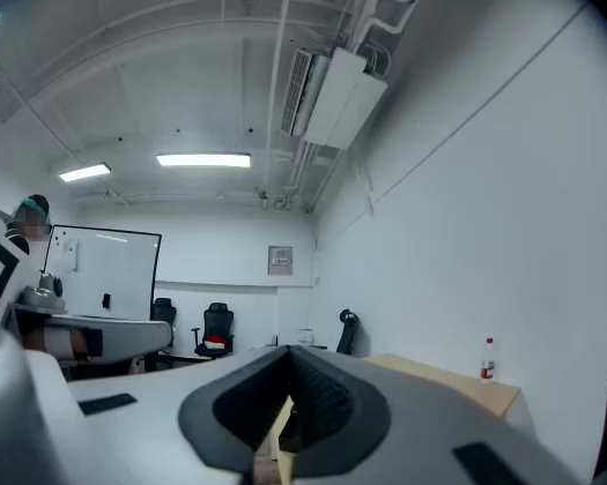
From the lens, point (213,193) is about 3200 mm away.
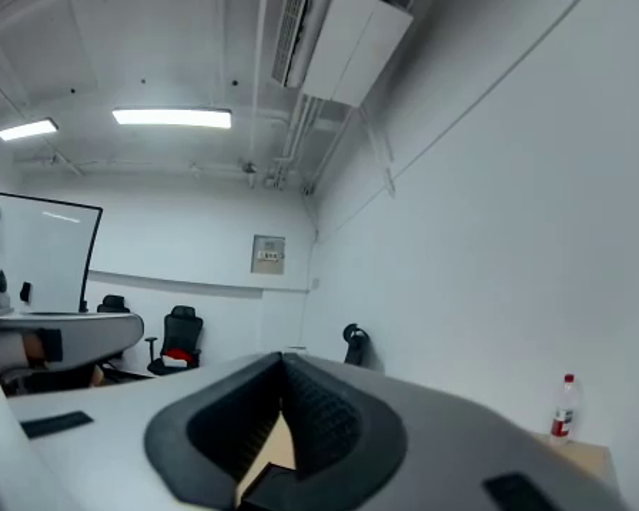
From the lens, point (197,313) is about 2748 mm away.
